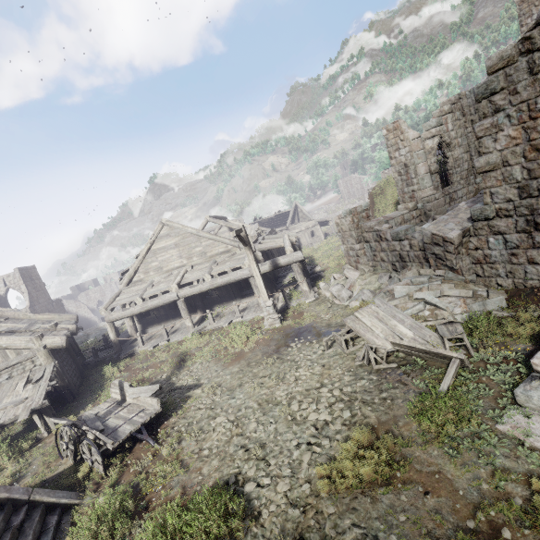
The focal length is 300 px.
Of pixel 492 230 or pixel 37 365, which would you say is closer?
pixel 492 230

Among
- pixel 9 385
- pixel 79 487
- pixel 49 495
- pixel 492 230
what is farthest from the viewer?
pixel 9 385

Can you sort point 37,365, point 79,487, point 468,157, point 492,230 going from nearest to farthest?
point 79,487
point 492,230
point 37,365
point 468,157

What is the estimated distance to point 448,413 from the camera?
558 cm

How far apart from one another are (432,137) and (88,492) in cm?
2083

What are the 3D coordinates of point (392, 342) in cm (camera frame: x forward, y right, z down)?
(793, 333, 197)

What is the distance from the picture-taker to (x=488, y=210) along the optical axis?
879cm

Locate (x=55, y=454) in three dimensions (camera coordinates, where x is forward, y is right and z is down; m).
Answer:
(9.09, -6.61, 5.69)

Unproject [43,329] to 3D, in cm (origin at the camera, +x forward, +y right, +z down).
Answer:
(1442, -1093, 291)

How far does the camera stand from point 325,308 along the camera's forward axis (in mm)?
13675

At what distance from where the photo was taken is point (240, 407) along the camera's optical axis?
8.44m

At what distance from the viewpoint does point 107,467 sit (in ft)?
25.6

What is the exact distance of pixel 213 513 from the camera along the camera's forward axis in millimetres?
5021

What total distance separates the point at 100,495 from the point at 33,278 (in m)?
33.3

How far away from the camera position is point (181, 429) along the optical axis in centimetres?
833

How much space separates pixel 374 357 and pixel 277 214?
37.9 metres

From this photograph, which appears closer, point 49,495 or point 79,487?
point 49,495

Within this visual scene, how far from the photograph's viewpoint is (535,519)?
3.78 m

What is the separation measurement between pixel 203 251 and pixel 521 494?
16.5 meters

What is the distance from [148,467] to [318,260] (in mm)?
17336

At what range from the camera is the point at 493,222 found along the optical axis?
8847 millimetres

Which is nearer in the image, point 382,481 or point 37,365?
point 382,481

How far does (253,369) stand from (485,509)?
7270 millimetres
